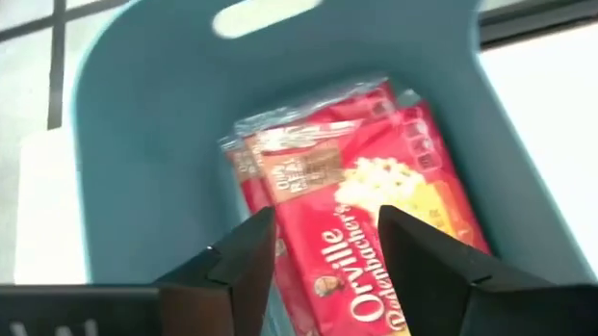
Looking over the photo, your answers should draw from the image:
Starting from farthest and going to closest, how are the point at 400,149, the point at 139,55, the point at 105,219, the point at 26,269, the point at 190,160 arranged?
the point at 26,269
the point at 190,160
the point at 400,149
the point at 139,55
the point at 105,219

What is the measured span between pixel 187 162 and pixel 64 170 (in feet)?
0.489

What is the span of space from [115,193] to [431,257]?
0.128 metres

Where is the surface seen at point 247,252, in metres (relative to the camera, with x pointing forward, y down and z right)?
(0.071, 0.019, -0.012)

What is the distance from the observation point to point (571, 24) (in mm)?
220

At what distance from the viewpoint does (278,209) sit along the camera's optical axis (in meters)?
0.172

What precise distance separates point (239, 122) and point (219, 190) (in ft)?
0.164

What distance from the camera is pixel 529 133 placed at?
0.682 ft

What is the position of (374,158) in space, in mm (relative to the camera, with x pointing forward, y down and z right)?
(175, -5, 42)

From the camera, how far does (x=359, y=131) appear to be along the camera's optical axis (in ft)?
0.585

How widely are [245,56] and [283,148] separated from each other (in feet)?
0.191

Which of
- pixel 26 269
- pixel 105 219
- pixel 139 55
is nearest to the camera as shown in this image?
pixel 105 219

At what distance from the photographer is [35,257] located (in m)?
0.255

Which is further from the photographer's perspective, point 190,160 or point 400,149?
point 190,160

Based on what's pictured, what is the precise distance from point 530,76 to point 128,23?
0.825 ft

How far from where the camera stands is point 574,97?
0.208m

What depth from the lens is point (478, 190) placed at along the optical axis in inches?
7.00

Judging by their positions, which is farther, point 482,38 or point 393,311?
point 482,38

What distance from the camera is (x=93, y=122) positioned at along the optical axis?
13.5 centimetres

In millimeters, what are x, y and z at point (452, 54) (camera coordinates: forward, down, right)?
(162, -60, 80)

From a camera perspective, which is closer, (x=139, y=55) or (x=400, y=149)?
(x=139, y=55)

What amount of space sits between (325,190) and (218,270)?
11.4 cm

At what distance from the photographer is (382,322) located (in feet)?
0.513
